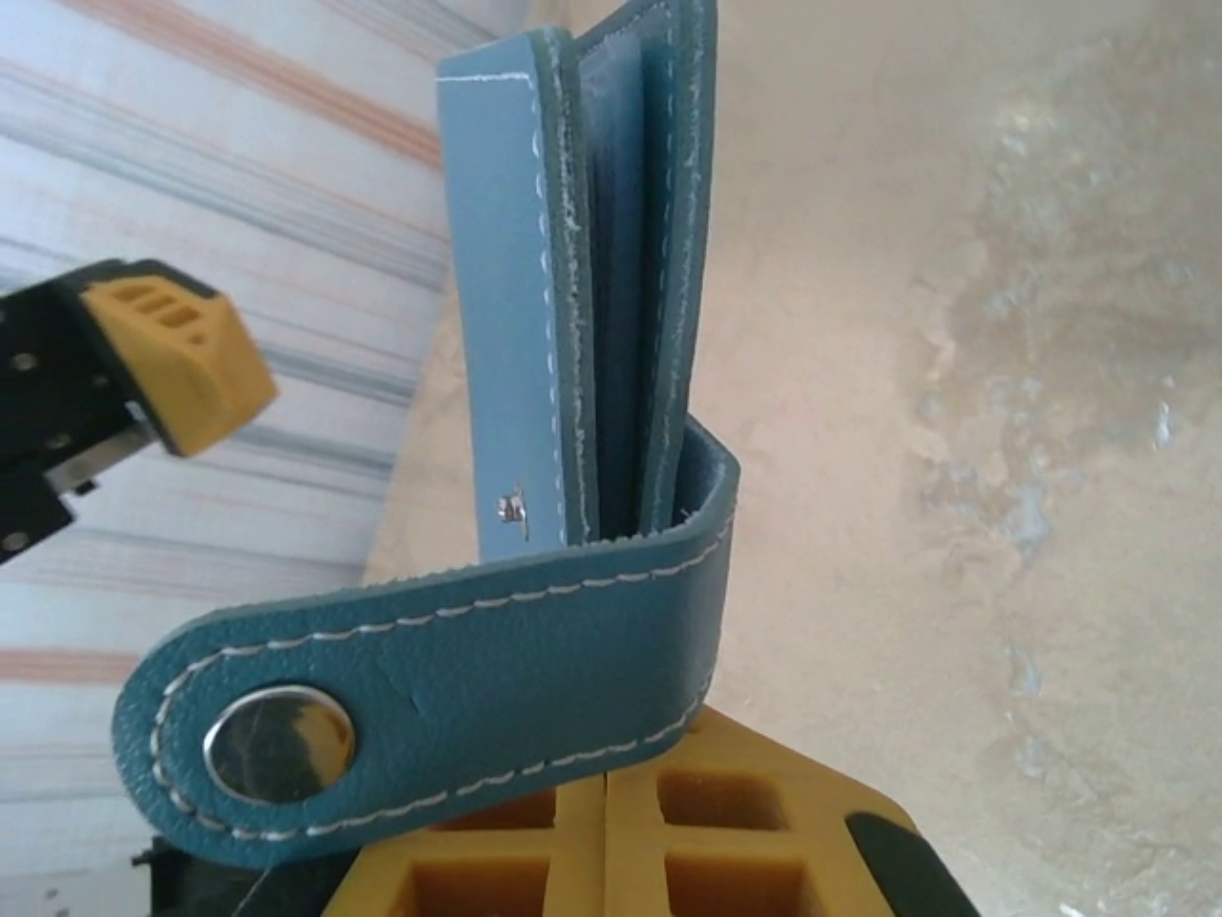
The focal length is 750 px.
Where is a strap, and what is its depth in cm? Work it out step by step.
Pixel: (541, 667)
Edges: (332, 851), (708, 123)
Span in pixels = √((708 - 332)² + (851 - 123)²) = 819 px
Physical span ≈ 6.9 cm
Depth = focal length × physical span / span in pixels = 750 × 6.9 / 819 = 6.3 cm
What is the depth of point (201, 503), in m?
0.651
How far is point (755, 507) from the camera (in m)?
0.312
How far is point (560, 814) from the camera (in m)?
0.064
